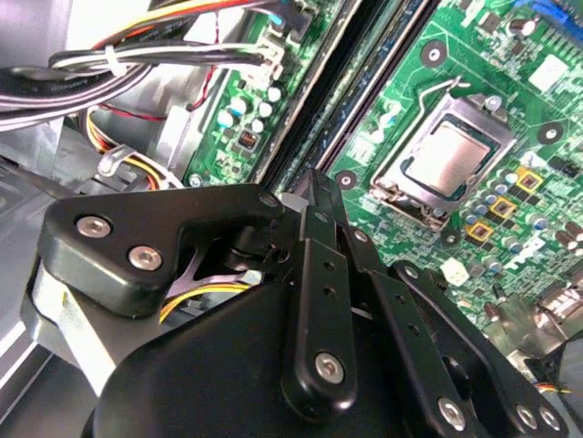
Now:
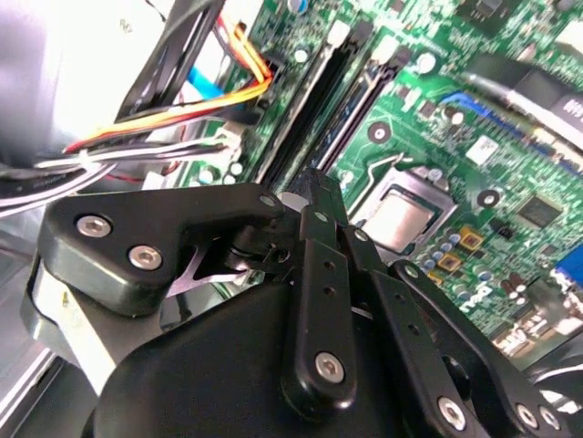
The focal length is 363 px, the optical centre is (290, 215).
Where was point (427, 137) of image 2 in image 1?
[487, 58]
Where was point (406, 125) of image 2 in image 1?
[465, 44]
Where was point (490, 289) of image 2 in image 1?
[543, 242]
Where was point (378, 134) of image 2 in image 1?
[432, 56]
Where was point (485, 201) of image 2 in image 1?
[547, 135]
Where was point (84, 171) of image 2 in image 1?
[109, 74]
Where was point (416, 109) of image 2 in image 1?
[478, 23]
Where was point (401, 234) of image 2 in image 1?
[451, 174]
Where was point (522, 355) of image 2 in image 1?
[574, 318]
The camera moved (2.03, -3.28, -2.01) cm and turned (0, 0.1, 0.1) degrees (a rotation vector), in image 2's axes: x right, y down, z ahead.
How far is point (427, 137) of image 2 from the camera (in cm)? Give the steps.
In image 1: (487, 58)
Lens distortion: small
Without the rotation = (487, 58) rotated by (0, -0.1, -0.1) degrees = (486, 58)
Parallax in y = 58 - 137 = -79 px
Pixels from centre = 58 - 215 = -157 px
Depth = (focal length * move down - pixels from centre * move ahead) / parallax = (363 * (-3.28) - (-157) * (-2.01)) / (-79) = (-1190.64 - 315.57) / (-79) = -1506.21 / (-79) = 19.1 cm
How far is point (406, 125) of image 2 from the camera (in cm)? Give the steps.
In image 1: (465, 44)
Lens distortion: small
Without the rotation = (465, 44) rotated by (0, -0.1, -0.1) degrees = (464, 44)
Parallax in y = 44 - 125 = -81 px
Pixels from centre = 44 - 215 = -171 px
Depth = (focal length * move down - pixels from centre * move ahead) / parallax = (363 * (-3.28) - (-171) * (-2.01)) / (-81) = (-1190.64 - 343.71) / (-81) = -1534.35 / (-81) = 18.9 cm
